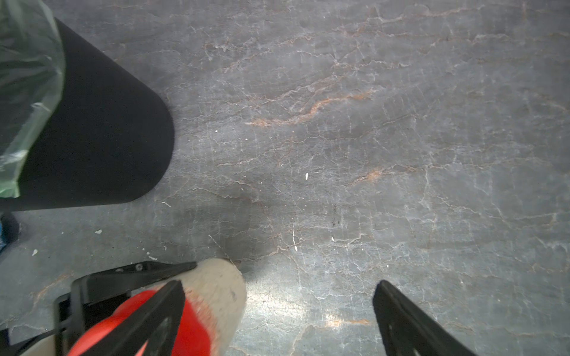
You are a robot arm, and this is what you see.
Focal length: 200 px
What would it take, sideways and vertically, for the arm to point at the lid at (191, 333)?
A: 5 centimeters to the right, 4 centimeters up
B: 5 centimeters to the left, 4 centimeters down
C: 5 centimeters to the left, 4 centimeters up
D: 5 centimeters to the right, 4 centimeters down
B

